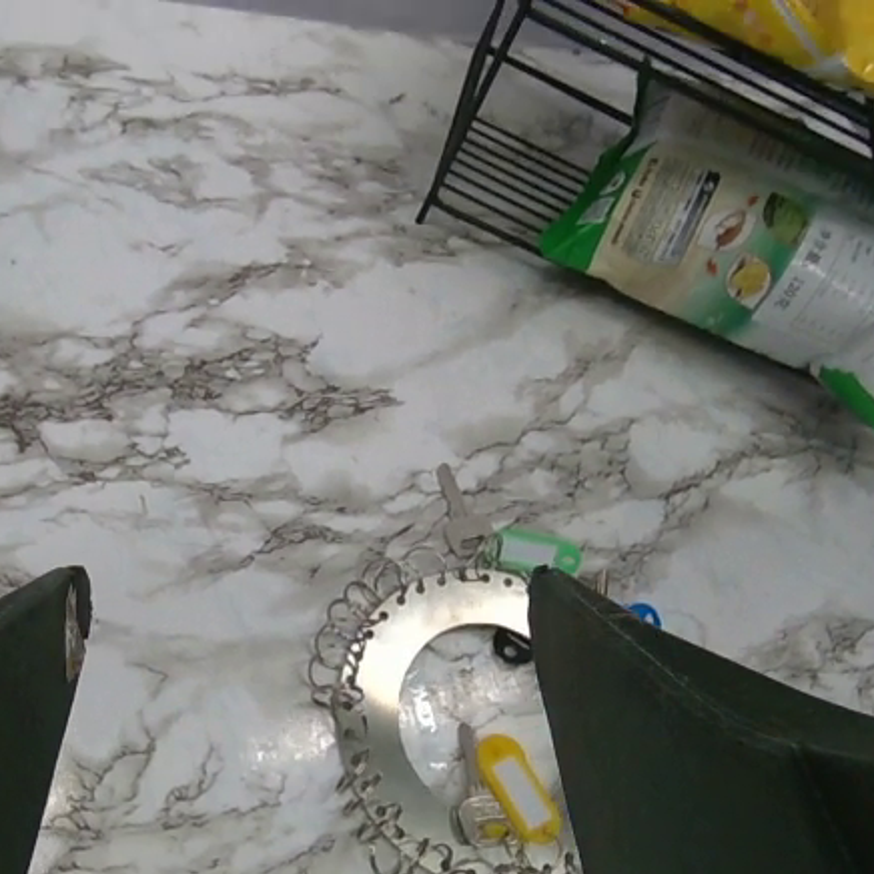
Operator: left or right of the jaws: the green pack seen at (702, 219)
Use a full sentence.
Robot: The green pack seen at (702, 219) lies to the gripper's right.
Operator: What's the spacing between the jaw tips and the yellow key seen at (510, 780)? Report lengths in metres. Use a full sentence.
Robot: Measured at the fingertips, my distance to the yellow key seen at (510, 780) is 0.23 metres.
Operator: Would a 0.6 metres advance of the TCP along its approach vector fall short of the green pack seen at (702, 219)? (Y/N)
Robot: N
